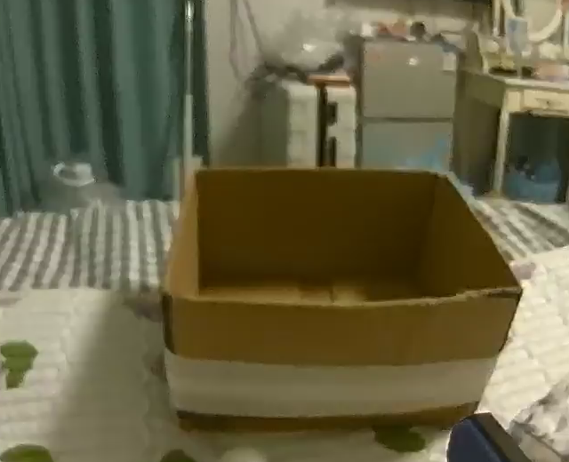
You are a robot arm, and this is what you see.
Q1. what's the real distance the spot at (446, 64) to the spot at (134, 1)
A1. 1.27 m

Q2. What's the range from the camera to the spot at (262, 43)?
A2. 2.18 m

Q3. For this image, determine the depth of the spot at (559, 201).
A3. 2.54 m

